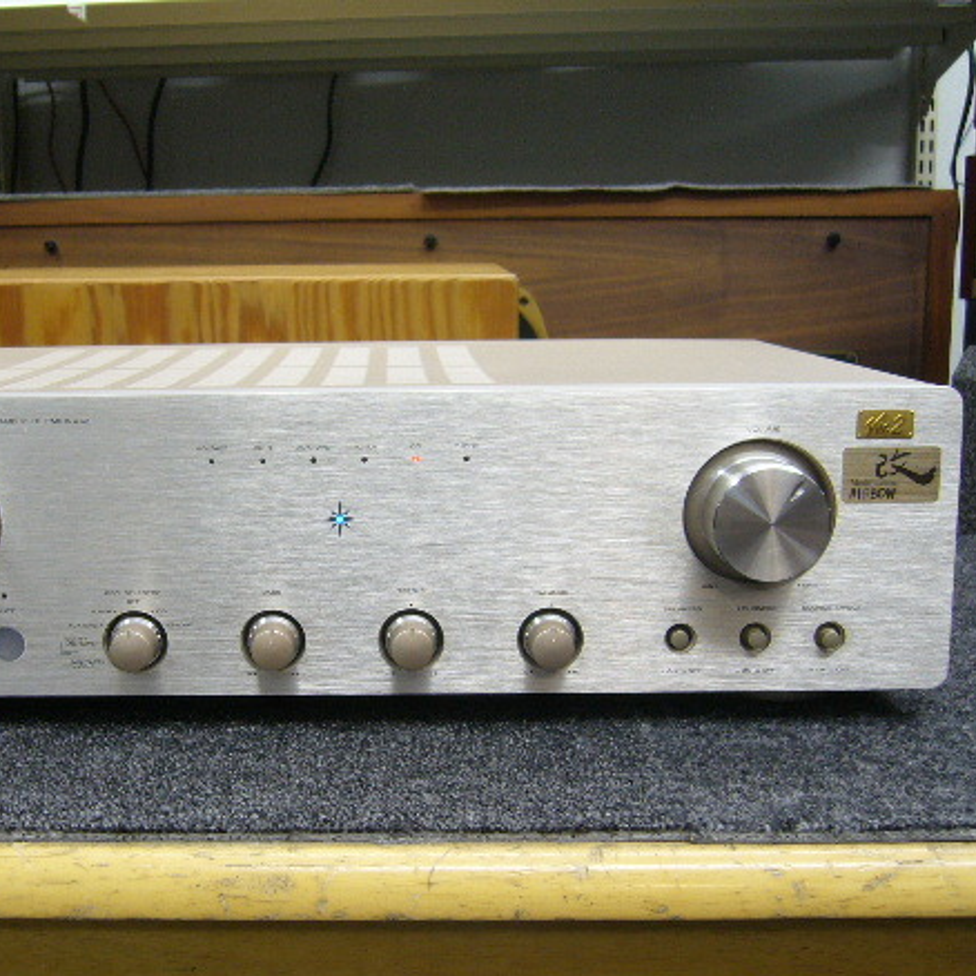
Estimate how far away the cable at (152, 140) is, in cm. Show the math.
Edges: (159, 78), (146, 190)
Actual size ≈ 14.3 cm
Apparent size = sqrt((159 - 146)^2 + (190 - 78)^2) = 113 px
Focal length ≈ 1440 px
Distance = focal length * actual size / apparent size = 1440 * 14.3 / 113 = 182.2 cm
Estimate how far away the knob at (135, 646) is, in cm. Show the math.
Edges: (103, 642), (167, 642)
Actual size ≈ 2.3 cm
Apparent size = 167 - 103 = 64 px
Distance = focal length * actual size / apparent size = 1440 * 2.3 / 64 = 51.7 cm
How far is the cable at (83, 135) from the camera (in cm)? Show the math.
Edges: (86, 81), (78, 192)
Actual size ≈ 14.2 cm
Apparent size = sqrt((86 - 78)^2 + (192 - 81)^2) = 111 px
Distance = focal length * actual size / apparent size = 1440 * 14.2 / 111 = 184.2 cm
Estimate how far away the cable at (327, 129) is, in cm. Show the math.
Edges: (337, 76), (317, 185)
Actual size ≈ 14.1 cm
Apparent size = sqrt((337 - 317)^2 + (185 - 76)^2) = 111 px
Distance = focal length * actual size / apparent size = 1440 * 14.1 / 111 = 182.9 cm
